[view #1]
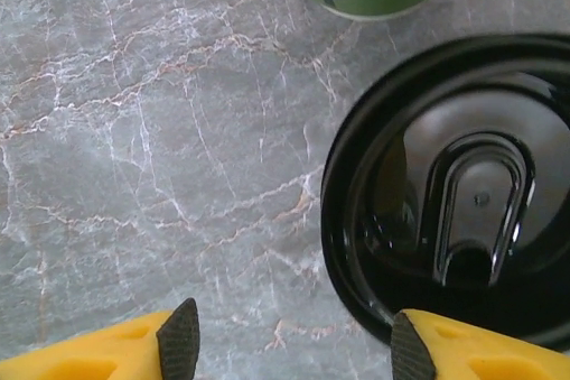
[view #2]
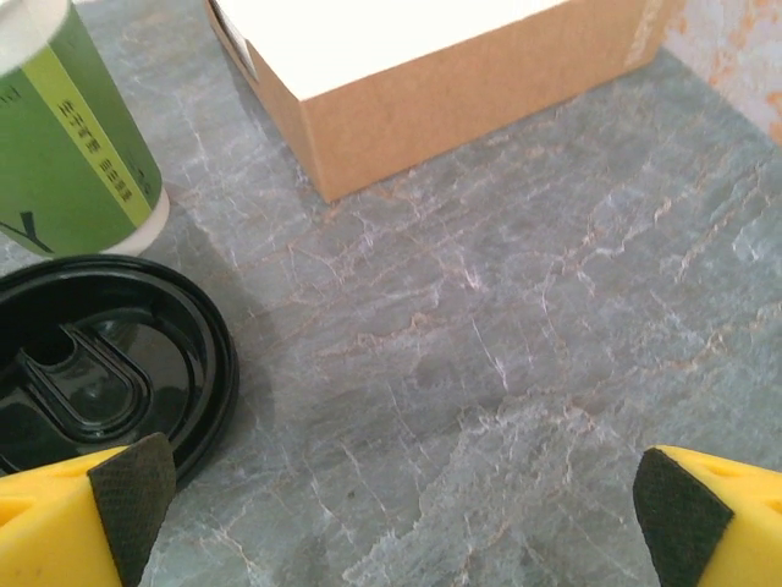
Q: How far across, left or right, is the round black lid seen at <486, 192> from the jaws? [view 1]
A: right by 54 millimetres
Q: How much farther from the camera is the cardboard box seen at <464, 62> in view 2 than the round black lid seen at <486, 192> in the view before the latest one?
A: 82 millimetres
